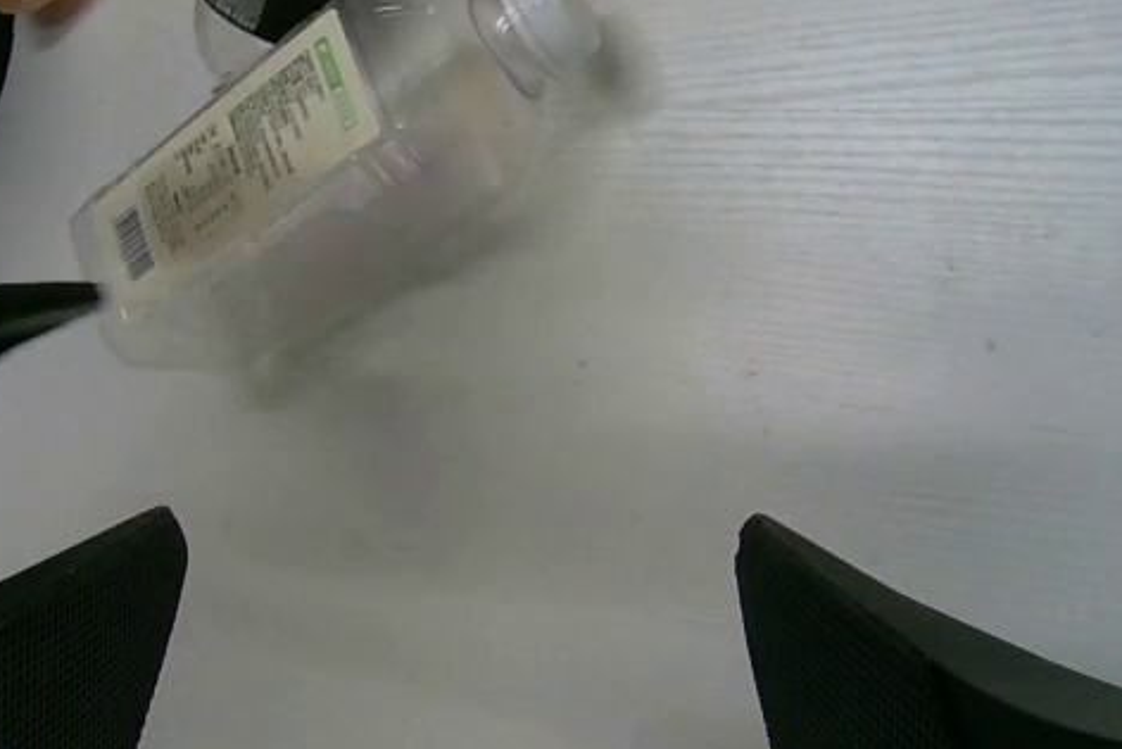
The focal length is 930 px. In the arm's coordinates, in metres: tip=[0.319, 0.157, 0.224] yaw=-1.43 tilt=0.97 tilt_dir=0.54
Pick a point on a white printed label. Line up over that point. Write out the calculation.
White printed label: pixel (262, 146)
Spot straight below the gripper: (774, 465)
Error right in the picture ≈ -0.162 m
Error up in the picture ≈ 0.114 m
Picture right, in the arm's axes = (cos(yaw), sin(yaw)) = (cos(-1.43), sin(-1.43)) = (0.140, -0.990)
Picture up, in the arm's axes = (-sin(yaw), cos(yaw)) = (0.990, 0.140)
Move = error right · picture right + error up · picture up = -0.162 · (0.140, -0.990) + 0.114 · (0.990, 0.140) = (0.090, 0.176) m
New position = tip + move = (0.319, 0.157) + (0.090, 0.176) = (0.409, 0.333) m
Distance to move = √(0.090² + 0.176²) = 0.198 m
Lined up already (within 0.02 m)? 0.198 ≥ 0.02, so no
